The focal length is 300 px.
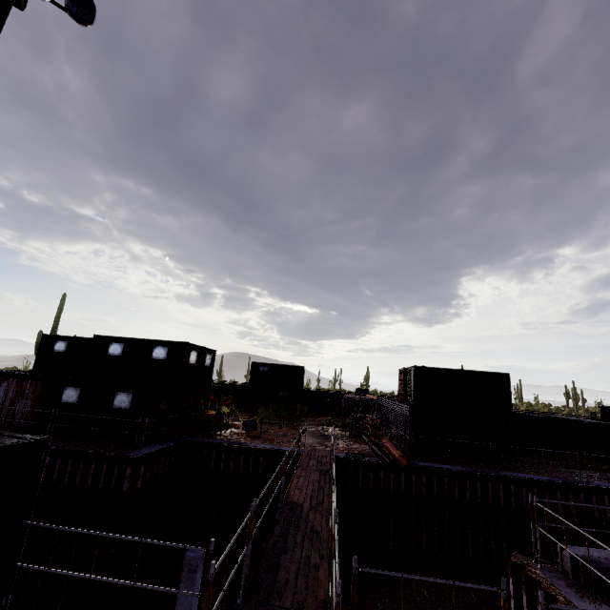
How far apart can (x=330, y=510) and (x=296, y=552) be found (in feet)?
8.61

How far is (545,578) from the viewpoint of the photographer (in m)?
6.39

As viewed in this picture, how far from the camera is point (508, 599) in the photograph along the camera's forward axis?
41.6 feet

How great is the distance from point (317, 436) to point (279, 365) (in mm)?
14625

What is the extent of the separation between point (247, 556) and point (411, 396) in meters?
18.6

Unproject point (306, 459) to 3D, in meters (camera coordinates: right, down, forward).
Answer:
(0.07, 7.13, 14.04)

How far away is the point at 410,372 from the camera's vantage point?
22438mm

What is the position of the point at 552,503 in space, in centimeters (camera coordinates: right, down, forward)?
(1145, 920, 1412)

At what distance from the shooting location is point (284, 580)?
549cm

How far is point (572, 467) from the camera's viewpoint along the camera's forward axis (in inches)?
673

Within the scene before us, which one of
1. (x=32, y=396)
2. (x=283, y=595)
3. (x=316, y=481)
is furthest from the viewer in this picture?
(x=32, y=396)

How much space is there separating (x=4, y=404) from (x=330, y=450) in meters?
17.2

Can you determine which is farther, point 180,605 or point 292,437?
point 292,437

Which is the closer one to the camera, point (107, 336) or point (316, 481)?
point (316, 481)

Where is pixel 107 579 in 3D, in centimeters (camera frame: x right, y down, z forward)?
(-261, 363, 402)

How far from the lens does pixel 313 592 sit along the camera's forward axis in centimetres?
531

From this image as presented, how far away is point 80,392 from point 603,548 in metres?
25.6

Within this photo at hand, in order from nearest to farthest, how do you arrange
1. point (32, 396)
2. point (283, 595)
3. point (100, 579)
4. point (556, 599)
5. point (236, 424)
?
point (100, 579) < point (283, 595) < point (556, 599) < point (32, 396) < point (236, 424)

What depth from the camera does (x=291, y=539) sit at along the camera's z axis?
273 inches

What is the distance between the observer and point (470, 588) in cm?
1301

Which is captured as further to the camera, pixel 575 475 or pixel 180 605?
pixel 575 475

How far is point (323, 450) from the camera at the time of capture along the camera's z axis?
16.4 m

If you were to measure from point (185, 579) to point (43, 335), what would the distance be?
19.6 metres
